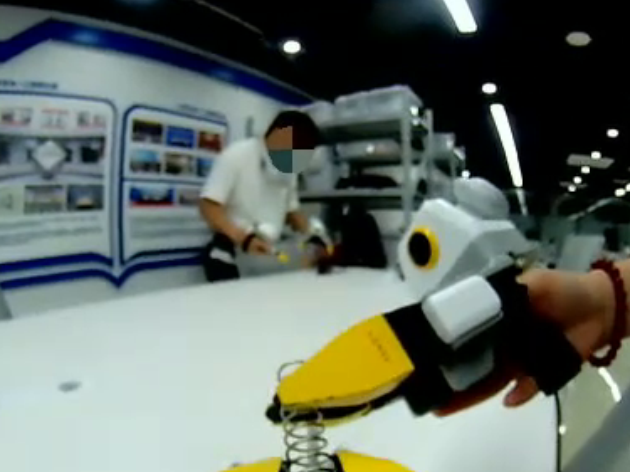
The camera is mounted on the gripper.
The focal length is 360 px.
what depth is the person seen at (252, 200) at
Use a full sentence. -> The camera sees the person seen at (252, 200) at a depth of 1.64 metres.
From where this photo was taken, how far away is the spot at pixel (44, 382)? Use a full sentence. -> The camera depth at the spot at pixel (44, 382) is 0.40 metres.
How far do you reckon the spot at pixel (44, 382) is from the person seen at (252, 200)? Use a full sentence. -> The distance from the spot at pixel (44, 382) to the person seen at (252, 200) is 1.30 metres.
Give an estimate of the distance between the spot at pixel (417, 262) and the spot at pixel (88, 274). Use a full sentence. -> The straight-line distance between the spot at pixel (417, 262) and the spot at pixel (88, 274) is 2.29 metres.
